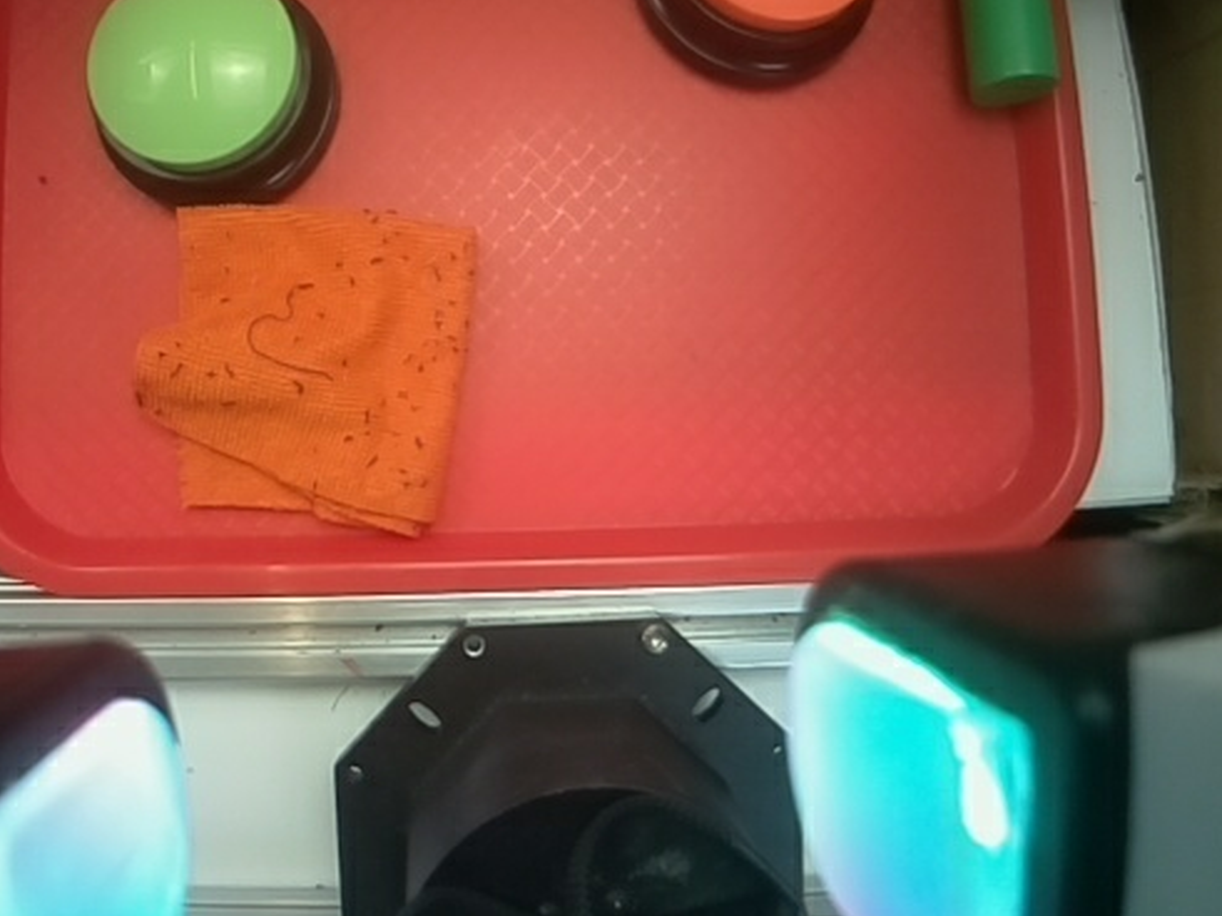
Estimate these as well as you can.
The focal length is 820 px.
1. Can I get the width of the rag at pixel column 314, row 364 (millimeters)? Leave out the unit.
100
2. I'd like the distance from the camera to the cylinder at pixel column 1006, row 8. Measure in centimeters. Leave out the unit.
27.5
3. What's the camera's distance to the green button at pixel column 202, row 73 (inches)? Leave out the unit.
10.1
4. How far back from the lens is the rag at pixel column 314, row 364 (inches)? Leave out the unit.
10.3
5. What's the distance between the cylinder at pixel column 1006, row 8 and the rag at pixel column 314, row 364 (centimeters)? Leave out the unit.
27.0
